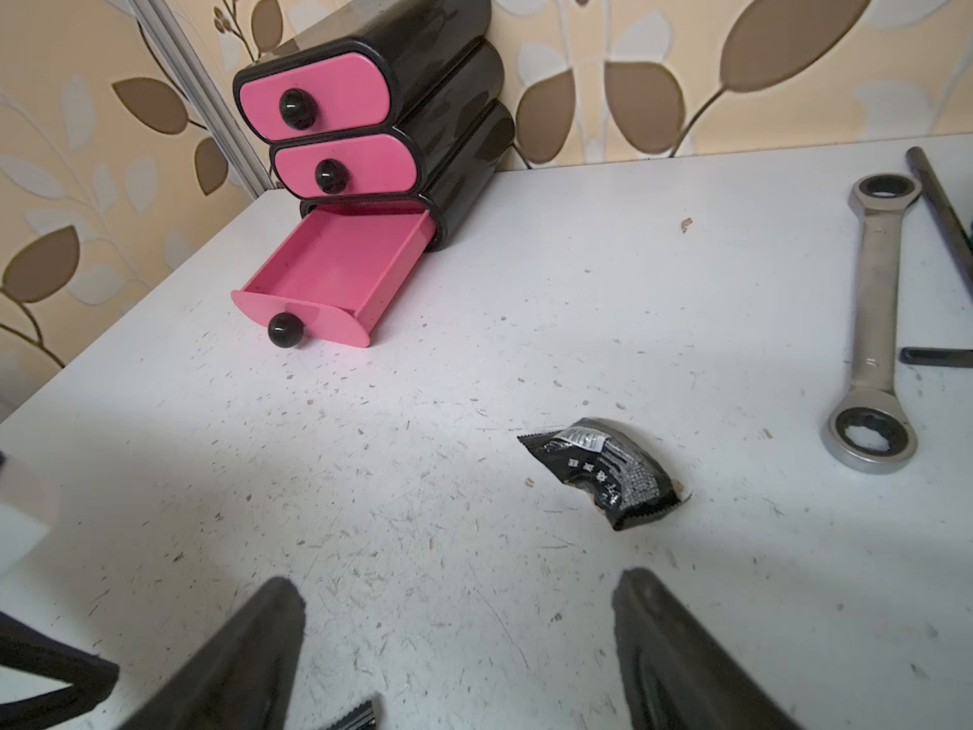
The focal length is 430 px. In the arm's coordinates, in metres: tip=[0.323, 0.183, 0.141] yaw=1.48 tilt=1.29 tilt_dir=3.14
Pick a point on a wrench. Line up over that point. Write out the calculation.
Wrench: pixel (877, 314)
Going straight down, the gripper lands at: (549, 719)
Offset right in the picture ≈ 0.220 m
Offset up in the picture ≈ 0.165 m
Picture right, in the arm's axes = (cos(yaw), sin(yaw)) = (cos(1.48), sin(1.48)) = (0.091, 0.996)
Picture up, in the arm's axes = (-sin(yaw), cos(yaw)) = (-0.996, 0.091)
Move = offset right × picture right + offset up × picture up = 0.220 × (0.091, 0.996) + 0.165 × (-0.996, 0.091) = (-0.144, 0.234) m
Target = tip + move = (0.323, 0.183) + (-0.144, 0.234) = (0.179, 0.417) m
Distance to move = √((-0.144)² + 0.234²) = 0.275 m
Lined up already (within 0.02 m)? 0.275 ≥ 0.02, so no
